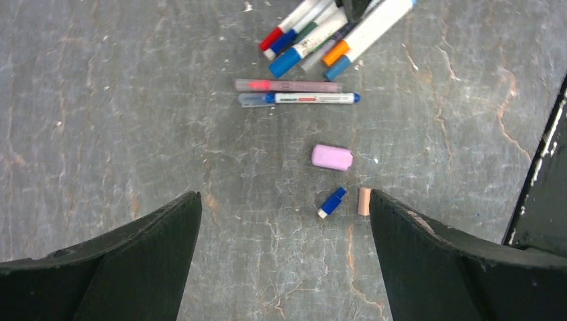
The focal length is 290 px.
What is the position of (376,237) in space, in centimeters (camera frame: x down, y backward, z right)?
(3.6, -13.7, 4.2)

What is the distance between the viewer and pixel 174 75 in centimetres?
34.2

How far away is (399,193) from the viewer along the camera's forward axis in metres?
0.328

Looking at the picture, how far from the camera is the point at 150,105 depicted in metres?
0.348

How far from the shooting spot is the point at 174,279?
11.4 centimetres

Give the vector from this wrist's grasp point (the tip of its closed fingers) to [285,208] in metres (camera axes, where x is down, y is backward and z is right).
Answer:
(0.038, -0.192, -0.001)

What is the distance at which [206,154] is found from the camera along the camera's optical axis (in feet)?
1.134

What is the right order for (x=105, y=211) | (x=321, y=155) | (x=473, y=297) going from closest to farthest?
(x=473, y=297) → (x=321, y=155) → (x=105, y=211)

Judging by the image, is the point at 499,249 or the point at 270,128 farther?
the point at 270,128

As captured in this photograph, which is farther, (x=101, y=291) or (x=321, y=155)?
(x=321, y=155)

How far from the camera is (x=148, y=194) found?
356mm

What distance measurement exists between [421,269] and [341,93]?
25.1 cm

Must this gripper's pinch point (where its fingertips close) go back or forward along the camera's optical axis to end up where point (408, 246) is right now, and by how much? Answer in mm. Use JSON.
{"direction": "back", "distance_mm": 50}

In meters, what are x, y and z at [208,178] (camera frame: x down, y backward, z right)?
(0.021, -0.348, -0.096)

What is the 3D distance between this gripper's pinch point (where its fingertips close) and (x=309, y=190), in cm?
19.0

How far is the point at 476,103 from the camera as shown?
12.32 inches

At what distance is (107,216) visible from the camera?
1.193 feet

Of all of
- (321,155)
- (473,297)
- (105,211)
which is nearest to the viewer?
(473,297)

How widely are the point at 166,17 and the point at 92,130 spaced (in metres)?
0.167

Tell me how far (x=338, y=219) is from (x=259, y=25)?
241 millimetres

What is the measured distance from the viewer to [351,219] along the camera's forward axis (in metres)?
0.335

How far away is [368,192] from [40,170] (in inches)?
16.16

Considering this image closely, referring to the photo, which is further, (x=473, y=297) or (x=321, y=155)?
(x=321, y=155)

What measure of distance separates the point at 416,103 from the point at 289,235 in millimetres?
207

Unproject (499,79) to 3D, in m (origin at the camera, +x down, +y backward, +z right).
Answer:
(-0.089, -0.309, 0.229)

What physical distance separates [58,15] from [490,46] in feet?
1.651

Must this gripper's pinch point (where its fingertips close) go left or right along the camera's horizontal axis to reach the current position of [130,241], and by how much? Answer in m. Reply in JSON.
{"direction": "left", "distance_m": 0.044}
